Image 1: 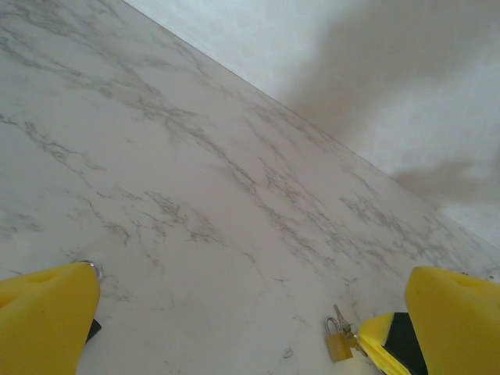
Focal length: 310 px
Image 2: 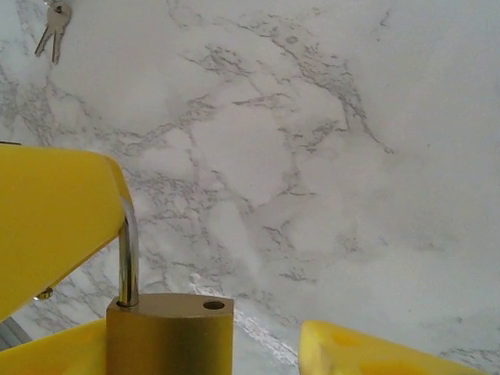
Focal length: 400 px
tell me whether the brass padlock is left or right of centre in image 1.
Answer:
right
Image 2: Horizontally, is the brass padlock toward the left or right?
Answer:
left
